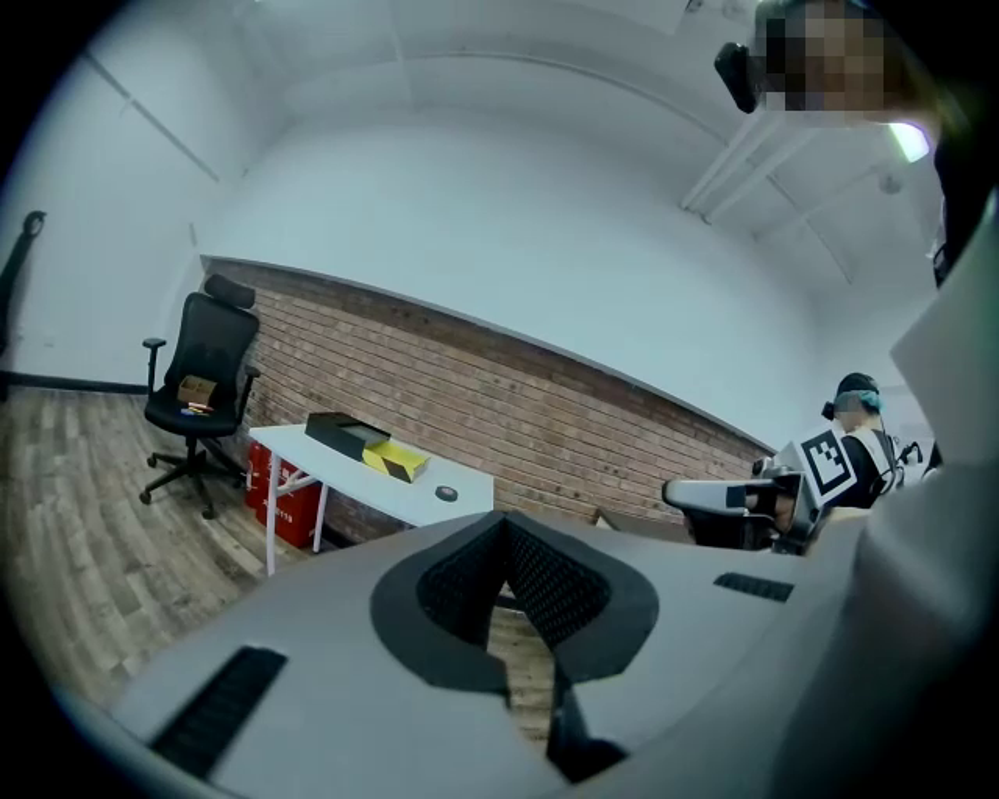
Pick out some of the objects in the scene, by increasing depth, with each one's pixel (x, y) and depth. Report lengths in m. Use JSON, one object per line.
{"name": "black box", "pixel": [350, 436], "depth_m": 0.704}
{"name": "yellow box", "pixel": [387, 458], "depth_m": 0.837}

